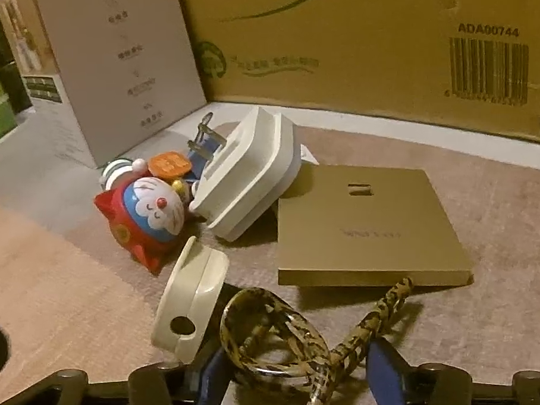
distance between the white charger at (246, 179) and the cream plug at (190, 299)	7.8 cm
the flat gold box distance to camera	20.4 cm
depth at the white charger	21.7 cm
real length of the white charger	7.4 cm
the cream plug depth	16.0 cm
